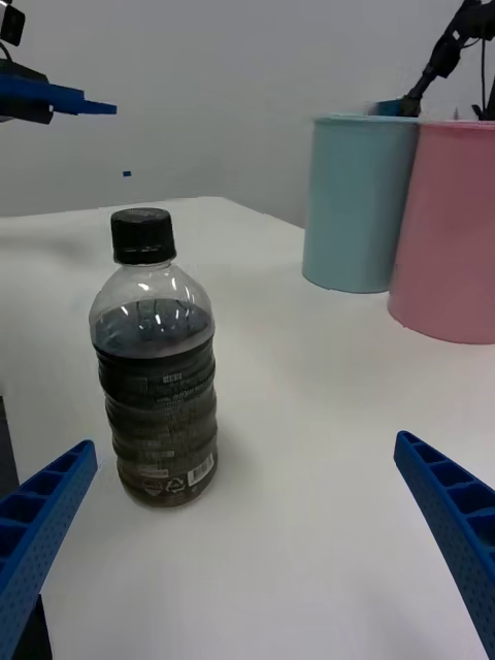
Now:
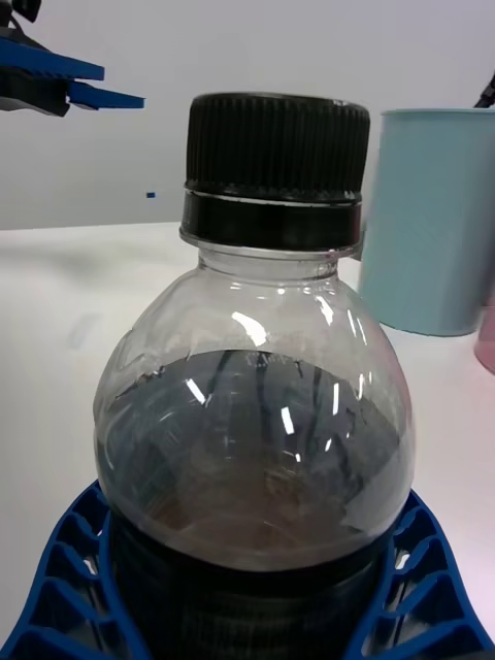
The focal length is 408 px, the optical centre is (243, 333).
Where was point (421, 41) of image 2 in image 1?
[382, 6]
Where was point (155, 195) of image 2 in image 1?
[131, 173]
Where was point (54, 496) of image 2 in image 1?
[83, 407]
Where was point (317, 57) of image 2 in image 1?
[280, 28]
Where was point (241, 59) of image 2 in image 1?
[206, 35]
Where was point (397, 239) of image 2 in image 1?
[326, 218]
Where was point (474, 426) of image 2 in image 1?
[369, 354]
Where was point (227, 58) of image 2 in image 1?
[192, 35]
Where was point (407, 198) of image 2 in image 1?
[331, 186]
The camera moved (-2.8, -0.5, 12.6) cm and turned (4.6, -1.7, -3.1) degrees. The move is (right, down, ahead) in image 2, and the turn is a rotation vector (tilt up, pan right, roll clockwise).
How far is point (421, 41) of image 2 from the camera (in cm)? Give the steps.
In image 1: (382, 6)
Lens distortion: too large to triangulate
Depth ≈ 168.9 cm
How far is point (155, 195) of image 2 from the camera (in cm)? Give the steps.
In image 1: (131, 173)
Lens distortion: small
Without the rotation = (131, 173) rotated by (-4.6, 1.7, 3.1) degrees = (154, 205)
Disparity in y = 205 - 195 = 10 px
Pixels from centre = 205 - 333 = -128 px
Depth = (focal length * move down - pixels from centre * move ahead) / disparity = (408 * (-0.5) - (-128) * 12.6) / 10 = (-204 - (-1612.8)) / 10 = 1408.8 / 10 = 140.9 cm
